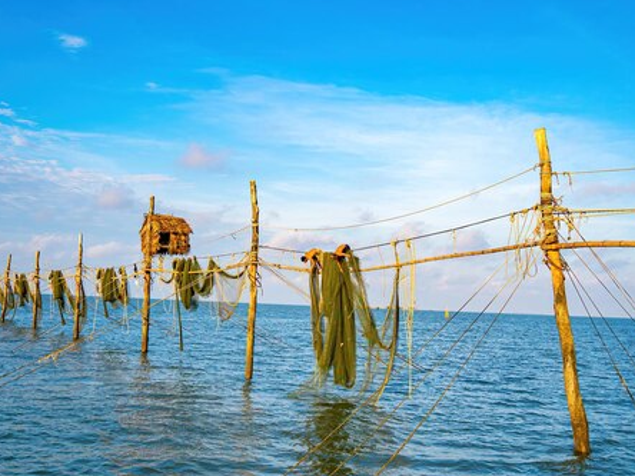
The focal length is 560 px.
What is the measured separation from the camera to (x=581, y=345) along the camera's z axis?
63.2 meters

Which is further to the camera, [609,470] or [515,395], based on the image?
[515,395]

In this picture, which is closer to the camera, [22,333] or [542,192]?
[542,192]

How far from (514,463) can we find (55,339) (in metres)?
32.0

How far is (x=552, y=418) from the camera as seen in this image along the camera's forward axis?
58.8 ft

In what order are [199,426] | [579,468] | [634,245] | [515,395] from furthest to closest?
[515,395] → [199,426] → [579,468] → [634,245]

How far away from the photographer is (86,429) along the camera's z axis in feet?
44.6

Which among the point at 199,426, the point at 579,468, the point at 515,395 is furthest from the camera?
the point at 515,395

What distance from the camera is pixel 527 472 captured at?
11768 millimetres

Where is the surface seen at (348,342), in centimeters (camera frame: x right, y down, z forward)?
(75, 254, 1339)

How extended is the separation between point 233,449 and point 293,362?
19.8 meters

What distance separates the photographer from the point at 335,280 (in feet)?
43.3

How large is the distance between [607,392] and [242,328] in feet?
190

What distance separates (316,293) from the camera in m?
14.2

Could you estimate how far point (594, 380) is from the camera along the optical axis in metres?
29.0

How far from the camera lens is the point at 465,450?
44.5 ft

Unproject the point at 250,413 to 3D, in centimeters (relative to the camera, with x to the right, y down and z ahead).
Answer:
(-194, 515, 1612)

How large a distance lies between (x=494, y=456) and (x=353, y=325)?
4583 millimetres

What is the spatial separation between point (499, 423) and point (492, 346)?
40466 millimetres

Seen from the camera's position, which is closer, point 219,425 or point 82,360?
point 219,425

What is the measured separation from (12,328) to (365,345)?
41.0 m

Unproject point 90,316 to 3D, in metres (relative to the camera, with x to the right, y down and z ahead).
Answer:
(-29.09, 10.18, 71.43)

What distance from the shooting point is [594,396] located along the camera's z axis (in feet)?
76.7
